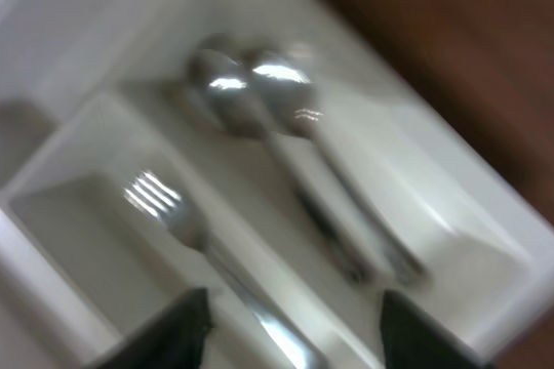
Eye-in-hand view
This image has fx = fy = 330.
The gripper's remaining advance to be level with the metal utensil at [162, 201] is 132mm.
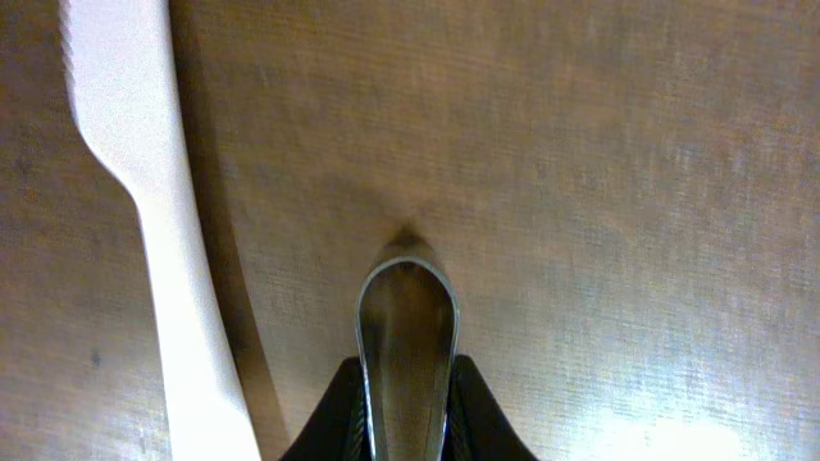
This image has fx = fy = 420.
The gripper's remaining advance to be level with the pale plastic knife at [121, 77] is 24mm.
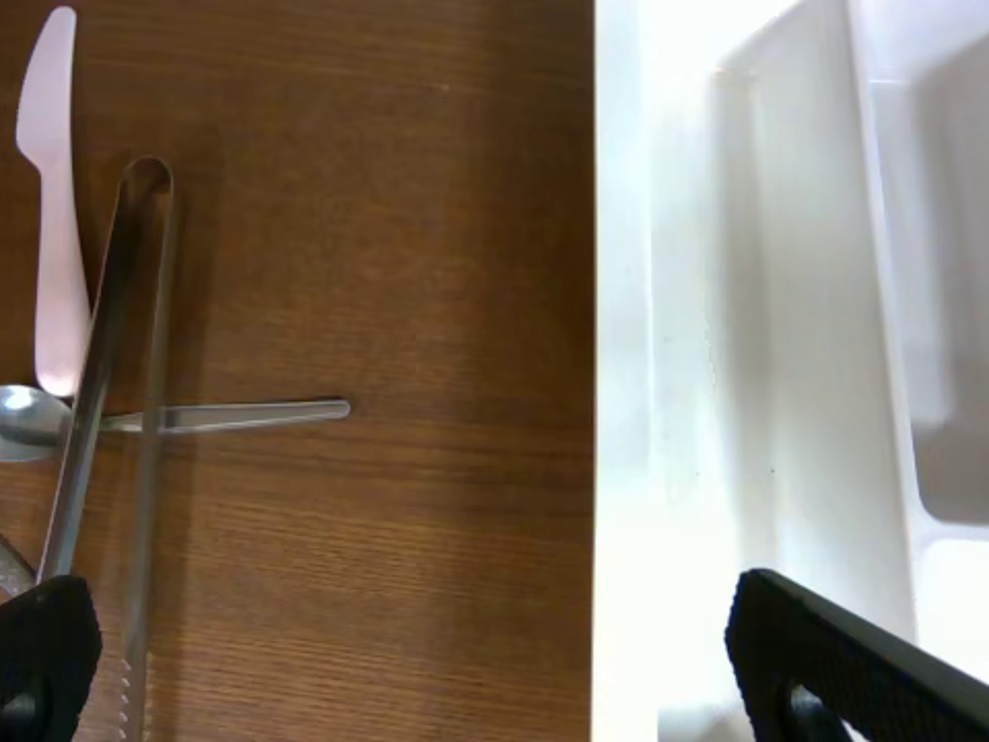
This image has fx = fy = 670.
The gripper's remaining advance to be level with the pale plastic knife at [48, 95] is 230mm.
